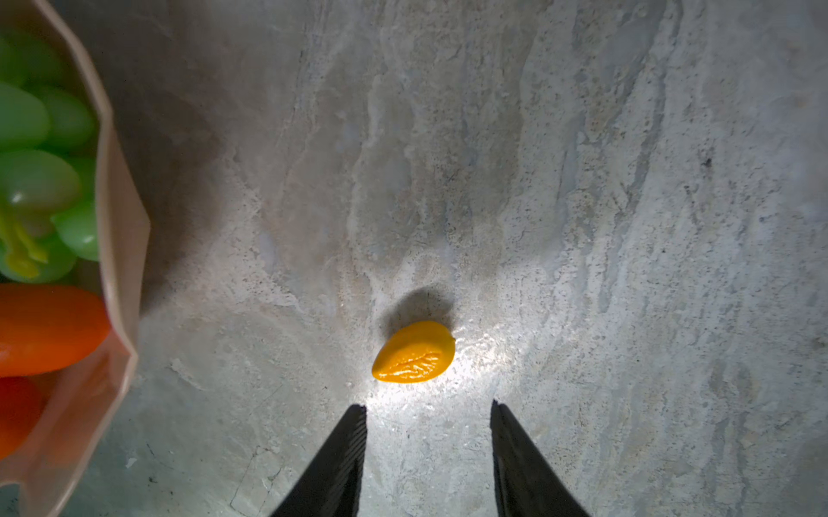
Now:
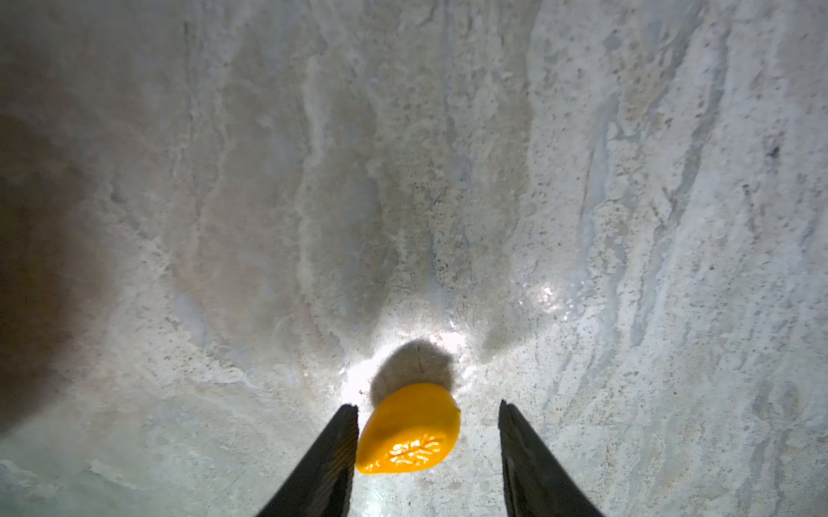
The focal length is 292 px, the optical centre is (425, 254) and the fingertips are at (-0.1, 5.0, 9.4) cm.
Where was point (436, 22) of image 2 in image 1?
[459, 58]
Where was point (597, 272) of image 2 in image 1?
[570, 245]
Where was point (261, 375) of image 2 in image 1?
[309, 302]
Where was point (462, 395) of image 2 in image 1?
[460, 337]
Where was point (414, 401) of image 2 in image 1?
[420, 331]
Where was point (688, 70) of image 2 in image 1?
[636, 98]
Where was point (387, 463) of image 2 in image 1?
[396, 372]
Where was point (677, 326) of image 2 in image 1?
[637, 299]
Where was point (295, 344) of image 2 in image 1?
[337, 279]
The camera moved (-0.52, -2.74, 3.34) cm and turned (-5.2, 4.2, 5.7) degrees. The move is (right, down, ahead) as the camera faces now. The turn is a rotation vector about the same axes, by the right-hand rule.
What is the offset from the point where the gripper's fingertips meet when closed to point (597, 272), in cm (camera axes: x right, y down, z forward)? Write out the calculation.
In image 1: (570, 245)
Lens distortion: small
With the camera's turn undone = (570, 245) rotated by (5.2, -4.2, -5.7) degrees = (543, 206)
Disparity in y = 206 − 272 = -66 px
Pixels from centre = 206 − 254 = -48 px
Depth = (focal length × move down − pixels from centre × move ahead) / disparity = (292 × (-2.74) − (-48) × 3.34) / (-66) = (-800.08 − (-160.32)) / (-66) = -639.76 / (-66) = 9.7 cm
Right of the camera = (x − centre x) × depth / focal length = (597 − 425) × 9.7 / 292 = 5.7 cm
Down from the camera = (y − centre y) × depth / focal length = (272 − 254) × 9.7 / 292 = 0.6 cm
From the fingertips = (right, down, depth) − fingertips = (5.7, 0.6, 9.7) − (-0.1, 5.0, 9.4) = (5.8, -4.4, 0.3) cm
Is that point where the fingertips would close? no
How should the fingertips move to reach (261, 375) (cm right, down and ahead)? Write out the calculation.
In image 1: (309, 302)
Lens distortion: small
With the camera's turn undone = (309, 302) rotated by (5.2, -4.2, -5.7) degrees = (289, 289)
Disparity in y = 289 − 375 = -86 px
Pixels from centre = 289 − 254 = 35 px
Depth = (focal length × move down − pixels from centre × move ahead) / disparity = (292 × (-2.74) − 35 × 3.34) / (-86) = (-800.08 − 116.9) / (-86) = -916.98 / (-86) = 10.7 cm
Right of the camera ≈ -6.0 cm
Down from the camera ≈ 4.2 cm
From the fingertips = (right, down, depth) − fingertips = (-6.0, 4.2, 10.7) − (-0.1, 5.0, 9.4) = (-5.9, -0.8, 1.3) cm
Is that point where the fingertips would close? no
